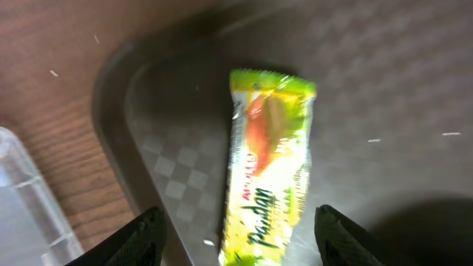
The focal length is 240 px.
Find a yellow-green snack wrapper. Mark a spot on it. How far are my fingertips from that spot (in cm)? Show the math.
Where the fingertips would meet: pixel (235, 218), depth ≈ 9.5 cm
Yellow-green snack wrapper: pixel (273, 96), depth ≈ 14.7 cm
Forward = object depth − fingertip depth = 14.7 − 9.5 = 5.2 cm
Right of the fingertips ≈ 2.3 cm
Down from the fingertips ≈ -5.6 cm
Total distance = √(forward² + right² + down²) = √(5.2² + 2.3² + (-5.6)²) = 8.0 cm
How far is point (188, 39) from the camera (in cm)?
16.0
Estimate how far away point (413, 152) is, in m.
0.167
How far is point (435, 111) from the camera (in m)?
0.165
